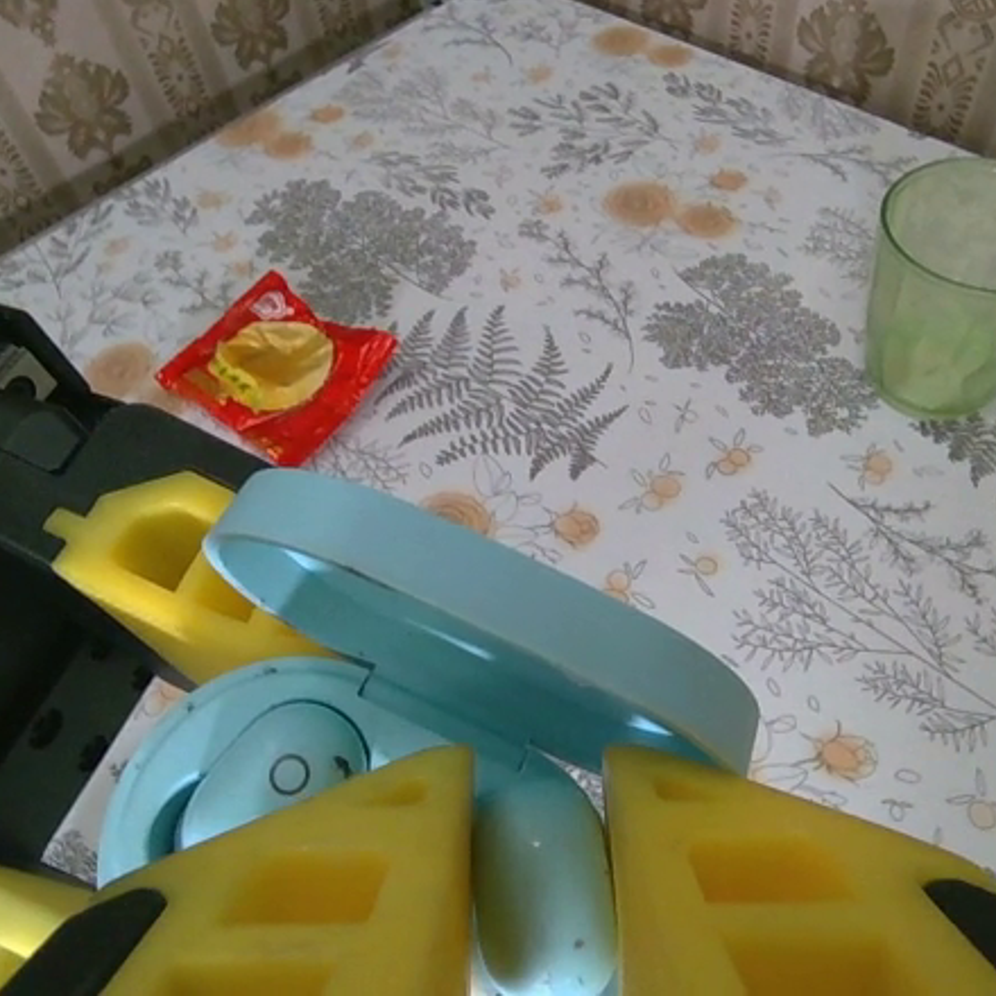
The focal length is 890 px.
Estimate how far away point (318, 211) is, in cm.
54.2
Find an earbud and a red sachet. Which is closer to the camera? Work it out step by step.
Earbud: pixel (299, 748), depth ≈ 10.0 cm
Red sachet: pixel (275, 372), depth ≈ 43.9 cm
Compare the depths: 10.0 < 43.9
Closer to the camera: earbud
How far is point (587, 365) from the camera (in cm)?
44.5
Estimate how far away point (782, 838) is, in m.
0.071
